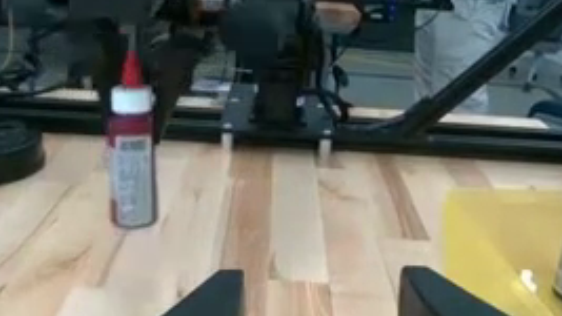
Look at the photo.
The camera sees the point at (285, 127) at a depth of 746 mm.
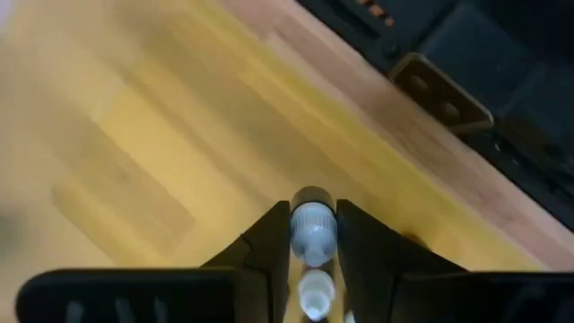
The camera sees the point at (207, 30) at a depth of 174 mm.
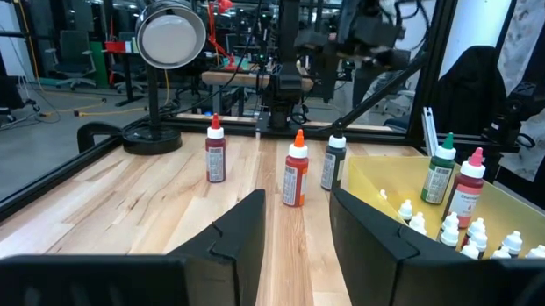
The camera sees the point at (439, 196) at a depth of 470 mm.
